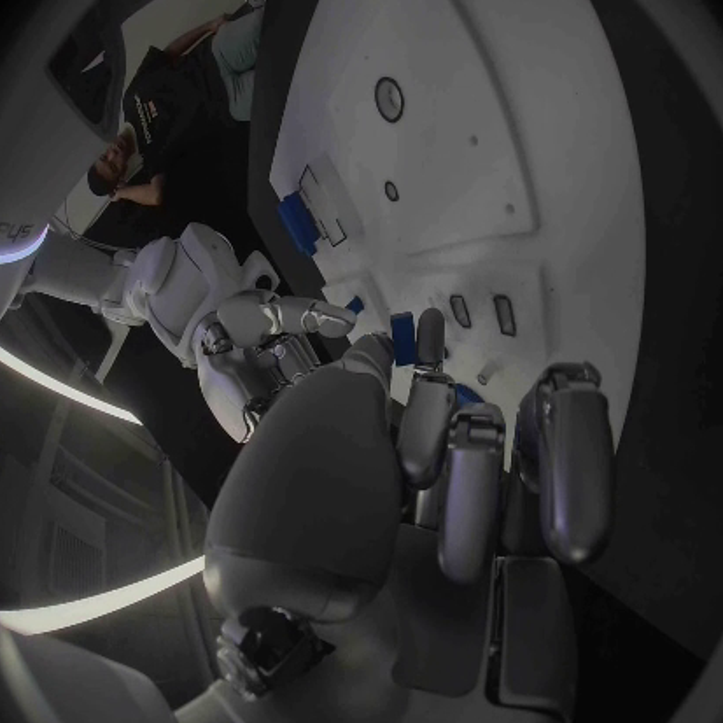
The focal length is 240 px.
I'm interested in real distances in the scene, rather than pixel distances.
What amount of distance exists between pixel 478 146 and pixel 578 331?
9.2 cm

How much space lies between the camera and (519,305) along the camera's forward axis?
0.115 meters

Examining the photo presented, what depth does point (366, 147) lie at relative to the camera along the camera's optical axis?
14.0 cm

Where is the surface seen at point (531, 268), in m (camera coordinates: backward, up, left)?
(-0.098, 0.039, -0.085)

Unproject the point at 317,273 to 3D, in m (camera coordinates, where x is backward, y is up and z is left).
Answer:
(-0.410, 0.125, 0.078)

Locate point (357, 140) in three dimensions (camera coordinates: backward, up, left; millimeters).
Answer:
(-141, 124, 3)

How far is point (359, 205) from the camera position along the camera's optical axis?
0.643 ft

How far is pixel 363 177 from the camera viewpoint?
167mm

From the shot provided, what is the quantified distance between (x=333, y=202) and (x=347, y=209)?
0.014m

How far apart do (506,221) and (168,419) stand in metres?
1.535

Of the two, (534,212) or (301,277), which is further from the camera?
(301,277)

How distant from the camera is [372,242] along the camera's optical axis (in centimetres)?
21.6

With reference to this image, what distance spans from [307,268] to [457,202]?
370 mm

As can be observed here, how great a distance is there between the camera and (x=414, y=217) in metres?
0.147

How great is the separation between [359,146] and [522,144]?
0.357 feet

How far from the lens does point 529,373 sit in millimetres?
142

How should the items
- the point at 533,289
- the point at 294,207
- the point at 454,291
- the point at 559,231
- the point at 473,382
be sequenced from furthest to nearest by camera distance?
the point at 294,207, the point at 473,382, the point at 454,291, the point at 533,289, the point at 559,231

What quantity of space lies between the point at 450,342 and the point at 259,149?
1.143 ft

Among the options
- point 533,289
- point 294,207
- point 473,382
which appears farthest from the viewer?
point 294,207

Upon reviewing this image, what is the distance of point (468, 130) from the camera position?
0.274ft

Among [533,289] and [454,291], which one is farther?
[454,291]

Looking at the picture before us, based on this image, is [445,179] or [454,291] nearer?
[445,179]

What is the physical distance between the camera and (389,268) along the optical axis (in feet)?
0.721
